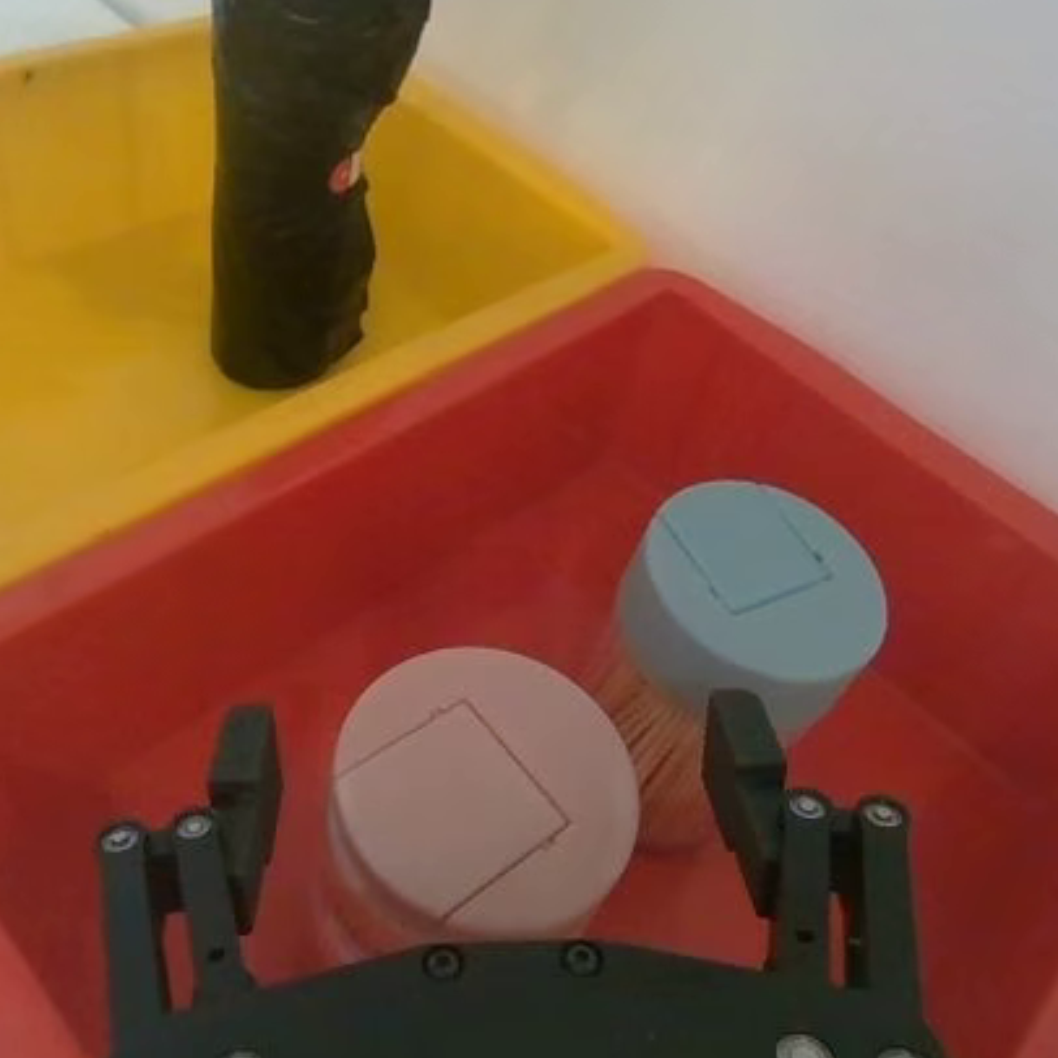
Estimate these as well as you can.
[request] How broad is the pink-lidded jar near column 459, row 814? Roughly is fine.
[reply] 5 cm
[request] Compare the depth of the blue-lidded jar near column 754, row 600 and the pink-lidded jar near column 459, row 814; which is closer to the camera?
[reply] the pink-lidded jar
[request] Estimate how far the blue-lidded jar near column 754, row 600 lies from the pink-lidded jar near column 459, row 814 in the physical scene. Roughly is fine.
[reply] 8 cm
